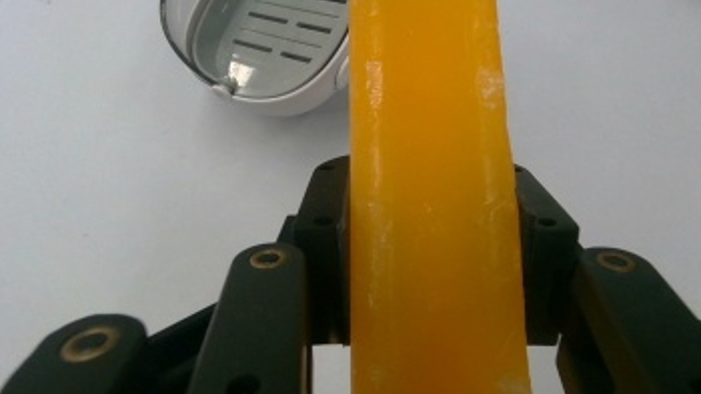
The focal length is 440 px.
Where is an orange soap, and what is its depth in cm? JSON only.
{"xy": [439, 383], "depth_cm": 7.8}
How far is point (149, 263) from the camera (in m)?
0.224
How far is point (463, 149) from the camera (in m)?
0.090
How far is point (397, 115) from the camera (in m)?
0.092
